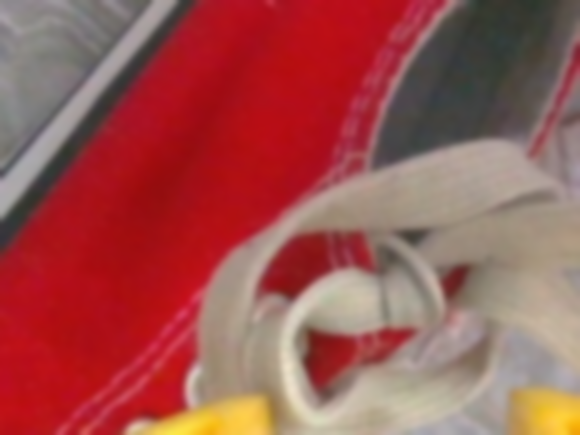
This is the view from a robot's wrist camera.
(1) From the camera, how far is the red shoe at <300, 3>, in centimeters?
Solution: 12.3
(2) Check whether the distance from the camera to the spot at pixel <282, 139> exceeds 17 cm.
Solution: no
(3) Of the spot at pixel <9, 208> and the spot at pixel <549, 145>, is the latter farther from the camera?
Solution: yes
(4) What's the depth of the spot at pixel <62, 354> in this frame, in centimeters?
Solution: 12.0
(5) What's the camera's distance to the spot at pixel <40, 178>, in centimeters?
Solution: 14.0
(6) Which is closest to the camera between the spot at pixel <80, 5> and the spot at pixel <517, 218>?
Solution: spot at pixel <517, 218>
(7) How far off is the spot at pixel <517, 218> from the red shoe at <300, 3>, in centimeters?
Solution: 4.7
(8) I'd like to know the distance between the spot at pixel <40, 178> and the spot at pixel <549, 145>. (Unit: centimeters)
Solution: 13.4
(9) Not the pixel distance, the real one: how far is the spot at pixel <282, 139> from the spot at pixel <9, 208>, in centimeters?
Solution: 5.1
